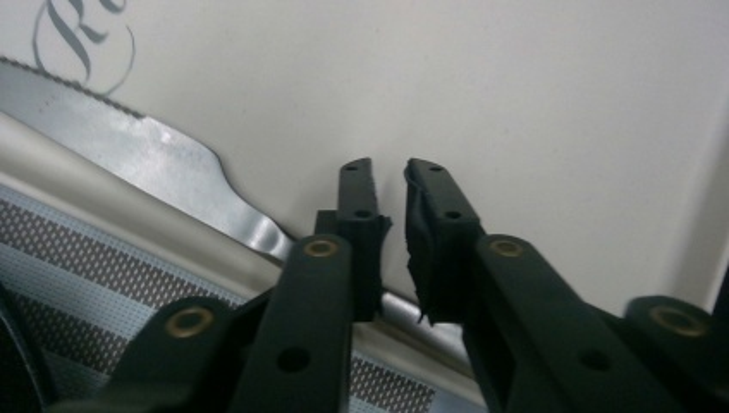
Prompt: In this image, which is closer: the knife at (162,164) or the point at (655,33)?
Response: knife at (162,164)

Prompt: Camera-to-point at (621,236) range? (in centimetres) Digits only.
Response: 13.3

Prompt: Would you say the point at (382,98) sits under 9 cm away from the camera?
Response: no

Prompt: Calculate the distance from the knife at (162,164) to the point at (382,98). (in centimetres) Digits only.
Response: 7.4

